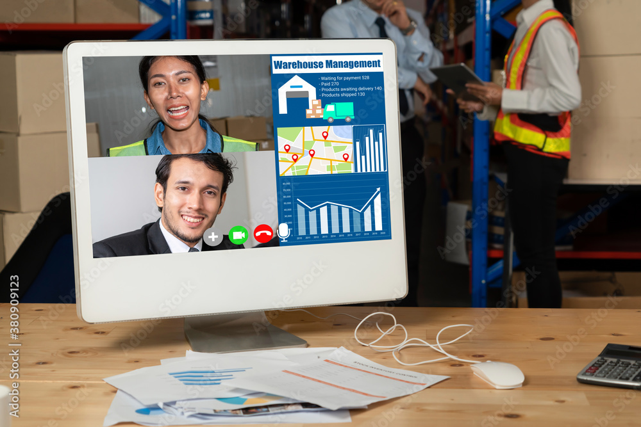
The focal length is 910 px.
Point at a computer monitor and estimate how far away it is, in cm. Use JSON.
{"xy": [274, 190], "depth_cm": 137.4}
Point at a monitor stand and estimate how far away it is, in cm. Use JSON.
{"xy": [237, 333], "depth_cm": 143.9}
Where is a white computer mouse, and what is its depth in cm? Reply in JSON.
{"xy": [499, 374], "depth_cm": 124.3}
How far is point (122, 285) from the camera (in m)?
1.33
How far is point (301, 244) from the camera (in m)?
1.39
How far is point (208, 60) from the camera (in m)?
1.38
